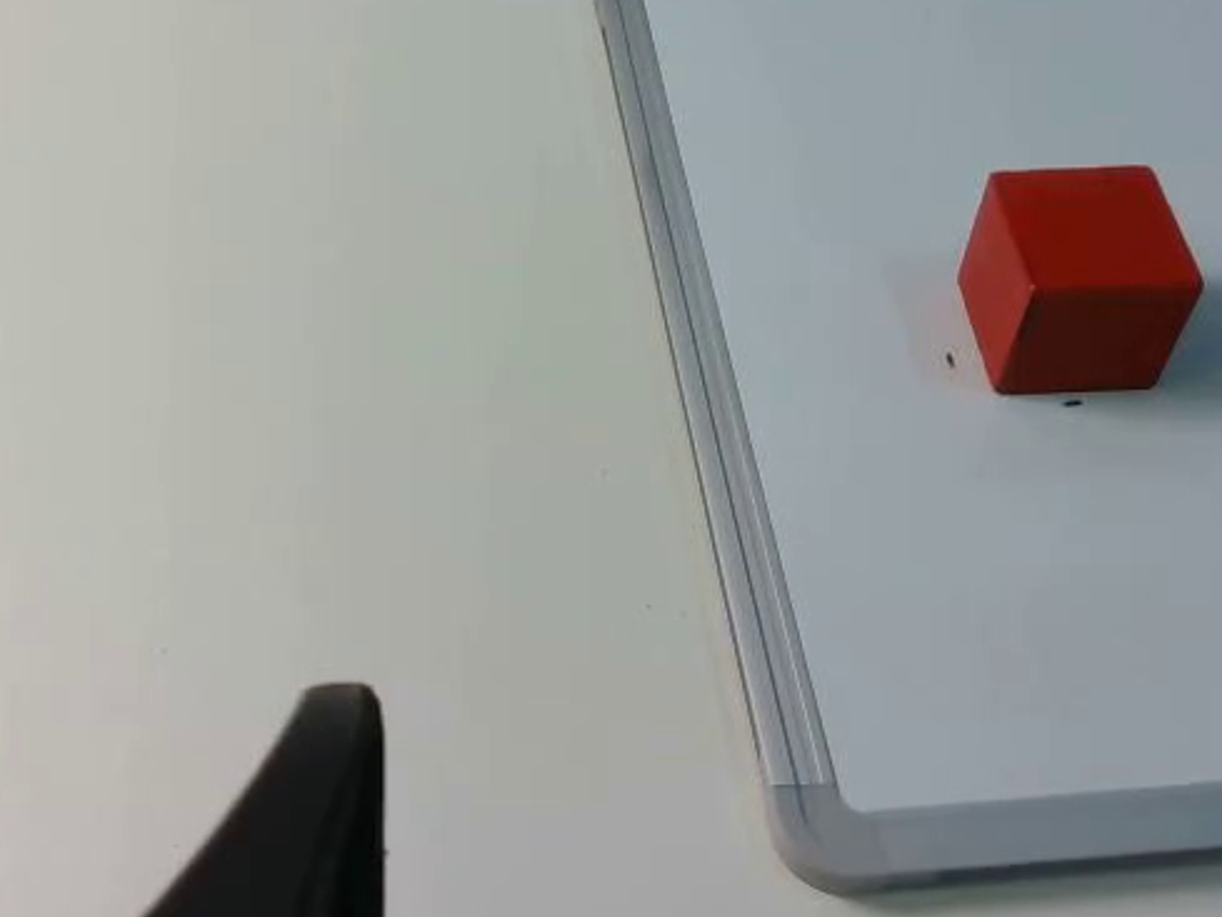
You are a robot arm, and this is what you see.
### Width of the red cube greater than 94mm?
No.

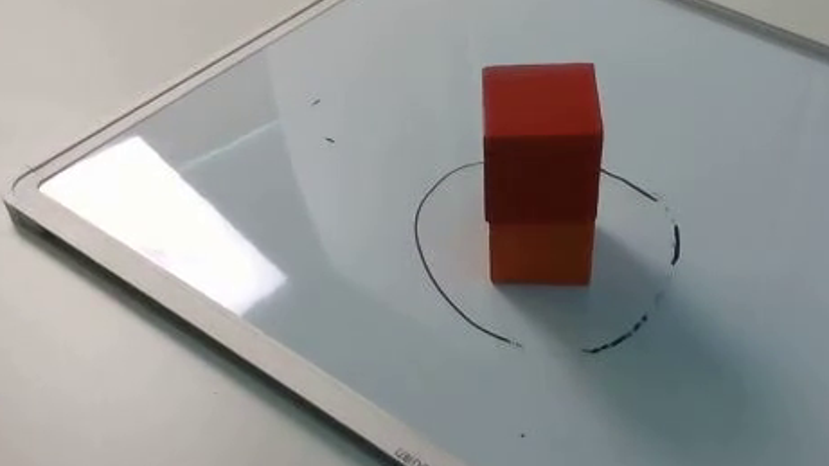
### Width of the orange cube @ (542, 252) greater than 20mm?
Yes.

